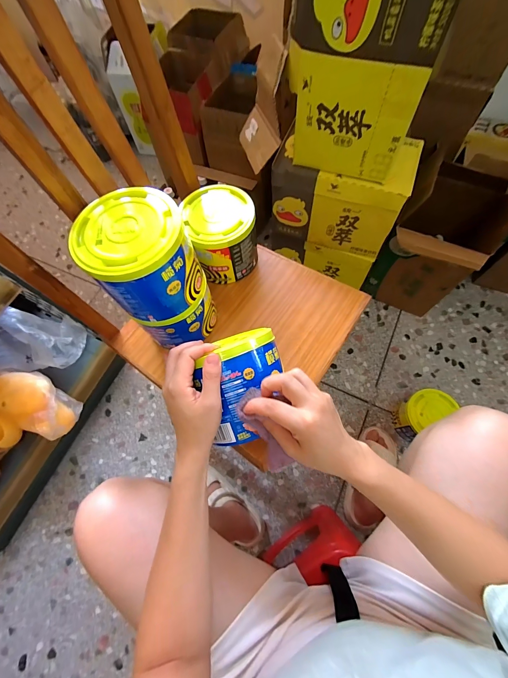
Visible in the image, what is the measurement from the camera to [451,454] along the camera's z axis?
43.8cm

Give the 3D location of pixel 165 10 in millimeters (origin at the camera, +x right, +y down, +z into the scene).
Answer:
(-329, -1225, 1074)

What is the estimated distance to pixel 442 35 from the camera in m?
0.409

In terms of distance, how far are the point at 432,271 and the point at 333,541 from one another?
721 mm

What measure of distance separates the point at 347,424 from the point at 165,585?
67.7 centimetres

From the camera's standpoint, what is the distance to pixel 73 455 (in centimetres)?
86.0

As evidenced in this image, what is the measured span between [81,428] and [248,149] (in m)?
0.925

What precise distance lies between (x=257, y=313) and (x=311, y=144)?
15.09 inches

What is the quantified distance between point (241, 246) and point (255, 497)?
67.2cm

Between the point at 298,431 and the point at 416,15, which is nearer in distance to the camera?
the point at 298,431

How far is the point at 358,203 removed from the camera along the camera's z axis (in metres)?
0.670

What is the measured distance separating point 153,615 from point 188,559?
5.7 centimetres

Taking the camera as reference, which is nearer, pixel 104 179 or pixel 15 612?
pixel 104 179

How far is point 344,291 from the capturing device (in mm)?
552

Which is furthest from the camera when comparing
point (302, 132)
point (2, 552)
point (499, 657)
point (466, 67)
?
point (2, 552)

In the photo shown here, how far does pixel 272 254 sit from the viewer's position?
0.596 meters

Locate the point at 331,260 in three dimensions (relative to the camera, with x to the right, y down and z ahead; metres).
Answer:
(0.242, -0.245, 0.894)

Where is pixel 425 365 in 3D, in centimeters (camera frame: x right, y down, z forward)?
(54.9, 8.6, 92.1)

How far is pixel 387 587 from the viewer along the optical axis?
43.4 cm

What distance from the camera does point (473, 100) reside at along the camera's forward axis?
73.7cm

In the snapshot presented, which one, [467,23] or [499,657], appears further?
[467,23]

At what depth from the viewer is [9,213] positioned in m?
1.281

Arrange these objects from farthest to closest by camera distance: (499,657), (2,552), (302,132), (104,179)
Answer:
(2,552)
(302,132)
(104,179)
(499,657)
